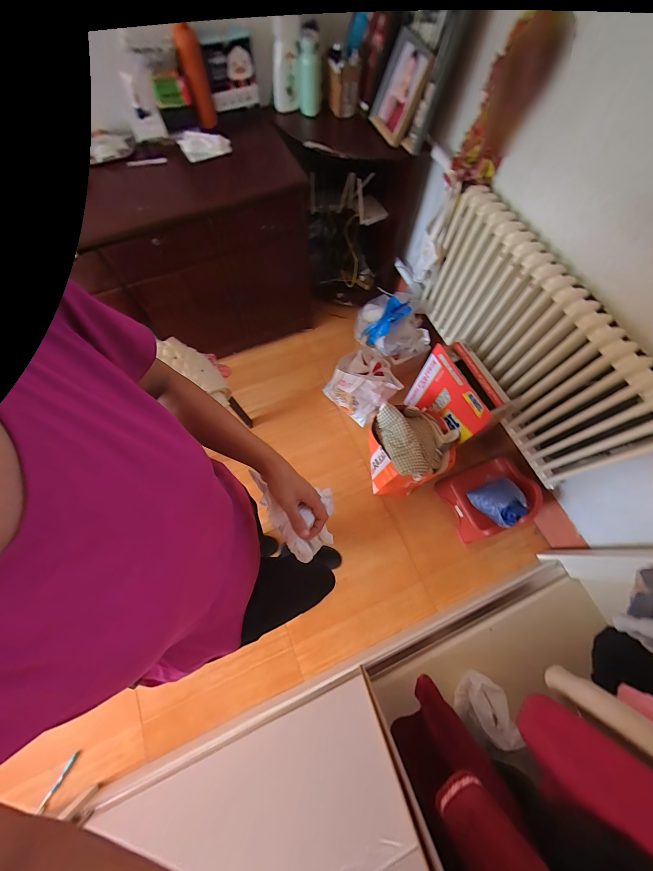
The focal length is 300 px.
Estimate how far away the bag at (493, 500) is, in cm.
120.4
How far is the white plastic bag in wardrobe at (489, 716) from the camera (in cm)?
98.3
